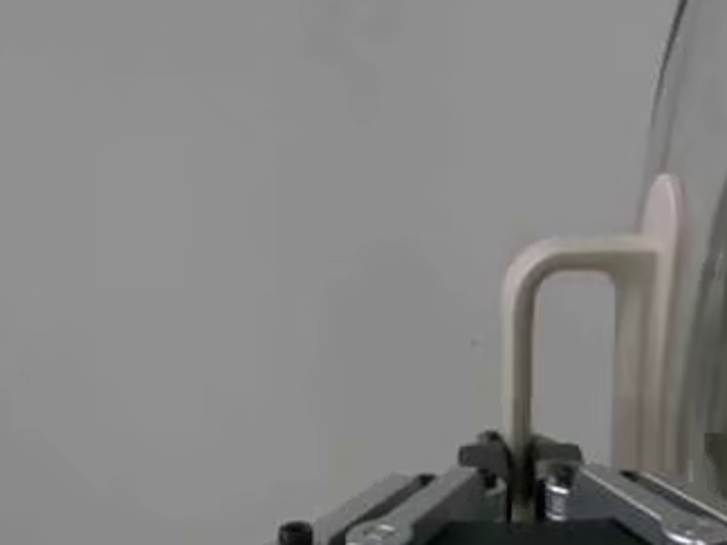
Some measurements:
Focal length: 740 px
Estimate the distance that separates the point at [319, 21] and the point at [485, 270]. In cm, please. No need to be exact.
~22 centimetres
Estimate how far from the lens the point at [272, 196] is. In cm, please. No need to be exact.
~57 centimetres
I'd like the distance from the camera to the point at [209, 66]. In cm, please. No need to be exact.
~56 centimetres
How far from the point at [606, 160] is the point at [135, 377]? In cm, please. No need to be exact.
~40 centimetres
